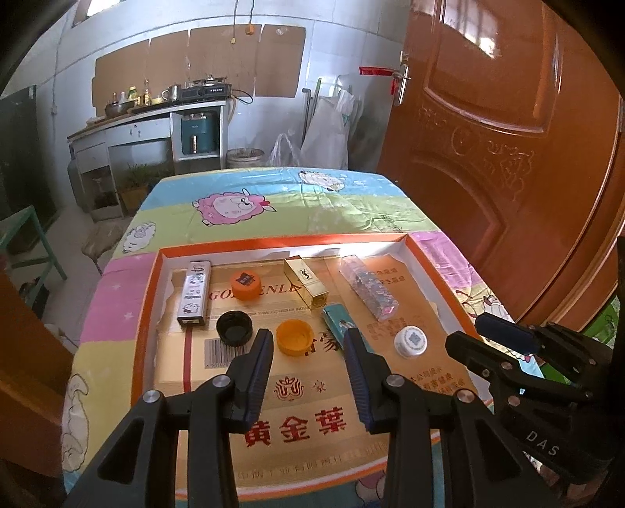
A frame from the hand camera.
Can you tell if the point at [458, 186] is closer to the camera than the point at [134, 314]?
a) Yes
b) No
b) No
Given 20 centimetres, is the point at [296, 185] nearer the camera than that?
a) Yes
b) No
b) No
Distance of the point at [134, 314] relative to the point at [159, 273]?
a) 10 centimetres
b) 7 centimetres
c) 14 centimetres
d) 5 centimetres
d) 5 centimetres
